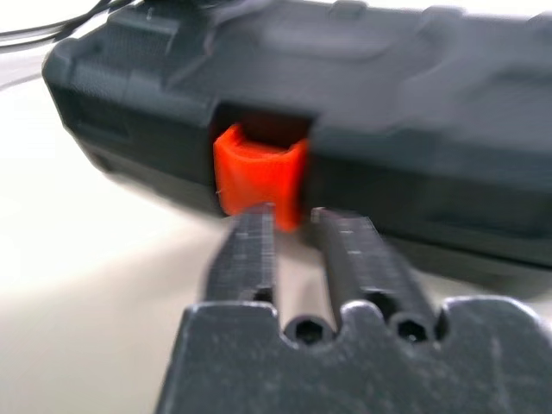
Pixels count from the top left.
Please determine how far apart the point at (141, 105) and the smooth orange plastic latch seen at (258, 175) are.
A. 304 millimeters
B. 165 millimeters
C. 49 millimeters
D. 90 millimeters
C

Checking: how far is the point at (165, 332) from the point at (349, 261)?
A. 30 millimeters
B. 107 millimeters
C. 46 millimeters
D. 70 millimeters
D

distance from camera to the smooth orange plastic latch seen at (258, 175)?
A. 108 millimeters
B. 61 millimeters
A

Would you say the point at (141, 105) sits under 200 millimeters away from the camera?
A. Yes
B. No
A

Report the depth value at the point at (194, 315).
A. 25 millimeters
B. 54 millimeters
B

